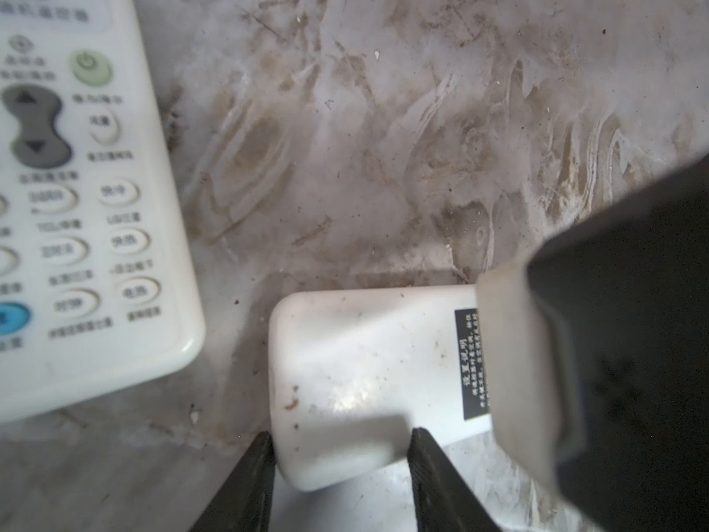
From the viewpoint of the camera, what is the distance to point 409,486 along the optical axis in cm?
11.5

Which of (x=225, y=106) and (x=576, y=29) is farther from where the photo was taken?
(x=576, y=29)

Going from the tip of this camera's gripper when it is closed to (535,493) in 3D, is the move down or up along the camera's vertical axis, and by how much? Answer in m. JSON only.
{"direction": "down", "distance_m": 0.045}

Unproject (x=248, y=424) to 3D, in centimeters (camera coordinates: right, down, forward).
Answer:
(-3.5, 4.9, 9.5)

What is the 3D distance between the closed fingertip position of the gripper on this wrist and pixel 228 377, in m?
0.042

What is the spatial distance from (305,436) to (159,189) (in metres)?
0.075

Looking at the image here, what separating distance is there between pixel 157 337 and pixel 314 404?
0.150 feet

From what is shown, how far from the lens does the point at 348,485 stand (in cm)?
10.5

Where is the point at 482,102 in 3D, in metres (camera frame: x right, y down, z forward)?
(0.067, -0.081, 0.166)

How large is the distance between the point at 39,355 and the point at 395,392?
9.2cm

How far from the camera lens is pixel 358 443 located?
0.297 feet

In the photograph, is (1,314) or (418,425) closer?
(1,314)

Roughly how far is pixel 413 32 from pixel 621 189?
0.170m

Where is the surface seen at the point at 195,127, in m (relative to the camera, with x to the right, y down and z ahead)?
(-0.055, -0.045, 0.103)

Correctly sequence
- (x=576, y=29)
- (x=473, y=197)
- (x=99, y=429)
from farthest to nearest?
(x=576, y=29) > (x=473, y=197) > (x=99, y=429)

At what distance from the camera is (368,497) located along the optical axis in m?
0.108

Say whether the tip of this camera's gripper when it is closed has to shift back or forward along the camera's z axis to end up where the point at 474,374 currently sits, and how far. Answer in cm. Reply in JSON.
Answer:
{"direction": "forward", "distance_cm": 2.1}

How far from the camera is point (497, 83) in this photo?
17.3 centimetres

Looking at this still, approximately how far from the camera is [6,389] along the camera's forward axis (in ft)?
0.188

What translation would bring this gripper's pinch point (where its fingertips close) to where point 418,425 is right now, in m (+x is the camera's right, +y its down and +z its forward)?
(0.027, -0.005, 0.008)

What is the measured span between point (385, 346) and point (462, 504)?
0.044 m

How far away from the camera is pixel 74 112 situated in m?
0.070

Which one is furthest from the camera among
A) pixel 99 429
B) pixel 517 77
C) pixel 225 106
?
pixel 517 77

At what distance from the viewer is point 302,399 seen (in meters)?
0.086

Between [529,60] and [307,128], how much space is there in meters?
0.154

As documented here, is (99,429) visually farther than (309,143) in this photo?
No

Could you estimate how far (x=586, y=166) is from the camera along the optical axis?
19.6 cm
